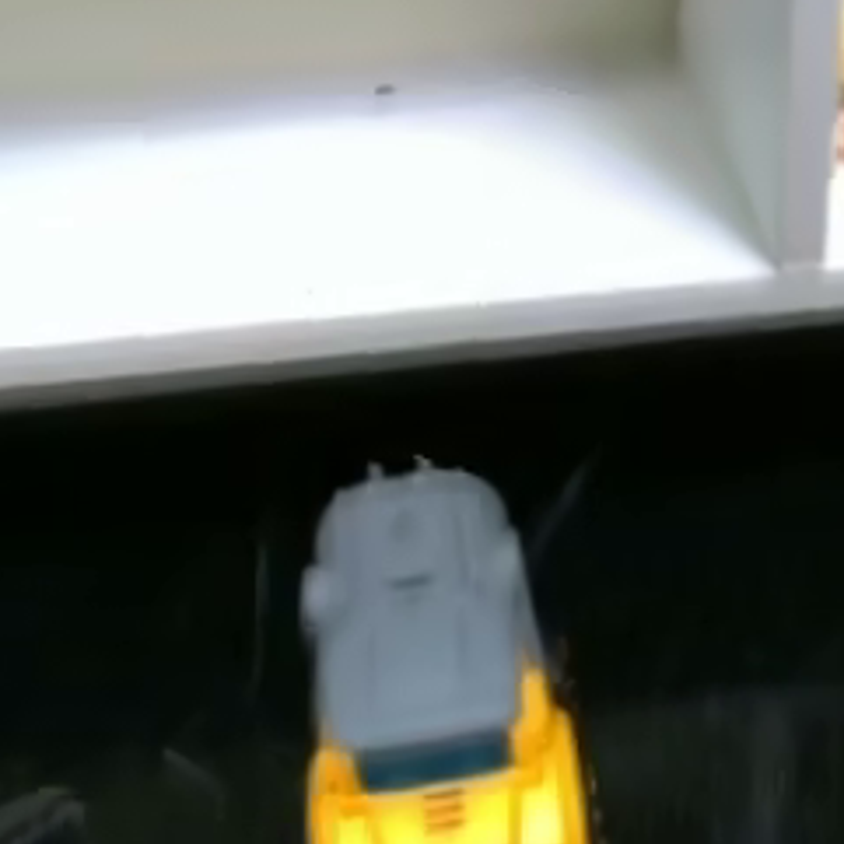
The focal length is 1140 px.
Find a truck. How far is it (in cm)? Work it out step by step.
Location: (446, 824)
Opposite edges: (316, 738), (563, 707)
Size in the image = sqrt((563 - 316)^2 + (738 - 707)^2) = 249 px
True size: about 5.2 cm
Depth = focal length * true size / size in the image = 1140 * 5.2 / 249 = 23.8 cm
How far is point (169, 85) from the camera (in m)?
0.441
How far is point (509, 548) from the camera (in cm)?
26.9
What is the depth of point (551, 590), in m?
0.355
